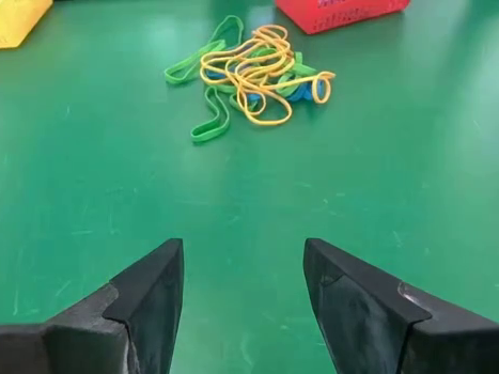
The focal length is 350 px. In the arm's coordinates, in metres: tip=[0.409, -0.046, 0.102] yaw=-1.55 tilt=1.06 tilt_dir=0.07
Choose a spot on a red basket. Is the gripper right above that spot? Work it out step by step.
Red basket: at (328, 19)
Where the gripper would land: (247, 354)
Error right in the picture ≈ 0.109 m
Error up in the picture ≈ 0.326 m
Picture right, in the arm's axes = (cos(yaw), sin(yaw)) = (cos(-1.55), sin(-1.55)) = (0.021, -1.000)
Picture up, in the arm's axes = (-sin(yaw), cos(yaw)) = (1.000, 0.021)
Move = error right · picture right + error up · picture up = 0.109 · (0.021, -1.000) + 0.326 · (1.000, 0.021) = (0.328, -0.102) m
New position = tip + move = (0.409, -0.046) + (0.328, -0.102) = (0.737, -0.148) m
Distance to move = √(0.328² + (-0.102)²) = 0.343 m
Lined up (within 0.02 m)? 0.343 ≥ 0.02, so no
